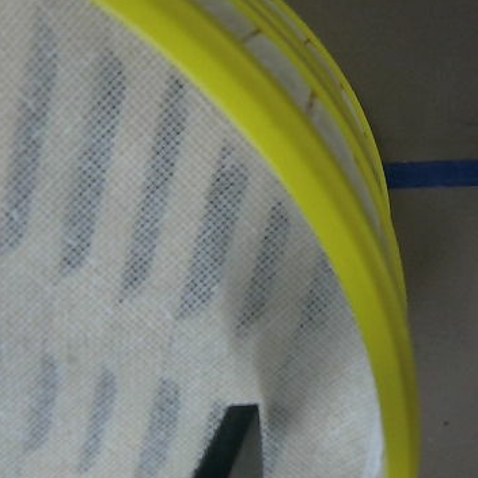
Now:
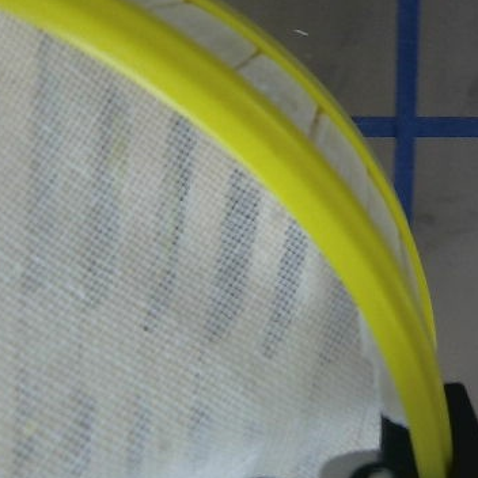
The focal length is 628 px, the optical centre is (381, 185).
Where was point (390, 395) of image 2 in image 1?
moved
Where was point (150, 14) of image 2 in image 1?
moved
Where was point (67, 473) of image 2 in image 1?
out of view
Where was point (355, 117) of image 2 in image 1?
out of view
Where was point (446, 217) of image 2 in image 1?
out of view
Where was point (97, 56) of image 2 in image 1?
moved
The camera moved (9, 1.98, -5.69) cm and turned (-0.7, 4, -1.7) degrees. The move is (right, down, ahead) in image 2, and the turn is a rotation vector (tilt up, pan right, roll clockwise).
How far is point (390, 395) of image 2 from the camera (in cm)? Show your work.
Same point in image 1: it moved, so can't triangulate
Estimated depth ≈ 12.8 cm
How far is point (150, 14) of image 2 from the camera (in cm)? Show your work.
Same point in image 1: it moved, so can't triangulate
Estimated depth ≈ 9.2 cm
